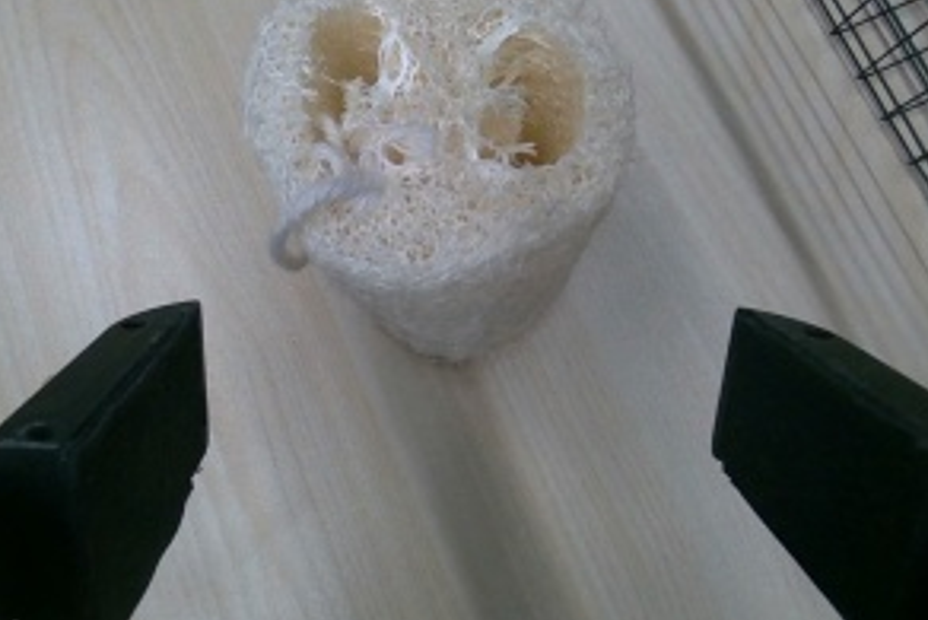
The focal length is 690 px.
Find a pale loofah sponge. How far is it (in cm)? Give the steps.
Position in the image: (436, 90)
Edge pixels: (263, 25), (586, 233)
Apparent size = √((586 − 263)² + (233 − 25)²) = 384 px
Physical size ≈ 6.1 cm
Distance from the camera = focal length × physical size ÷ apparent size = 690 × 6.1 ÷ 384 = 11.0 cm
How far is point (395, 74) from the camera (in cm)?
11.0
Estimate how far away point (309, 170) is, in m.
0.101
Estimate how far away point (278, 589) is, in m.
0.170
